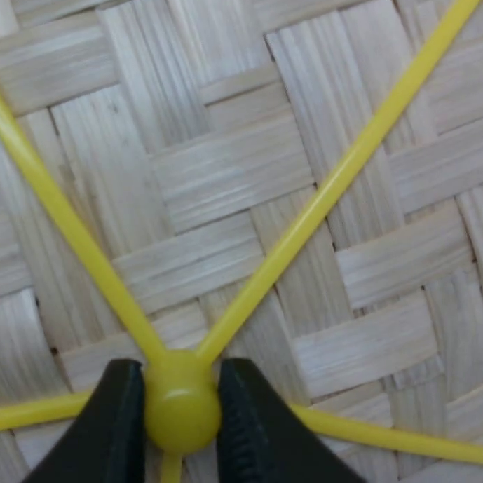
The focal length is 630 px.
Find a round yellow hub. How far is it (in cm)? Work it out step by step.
Location: (181, 387)
Endpoints: (181, 350), (183, 453)
Span in pixels = √((183 - 181)² + (453 - 350)²) = 103 px
True span ≈ 1.8 cm
Depth = focal length · true span / span in pixels = 630 · 1.8 / 103 = 11.0 cm
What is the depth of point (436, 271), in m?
0.121
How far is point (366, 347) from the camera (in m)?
0.121
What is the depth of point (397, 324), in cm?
12.1
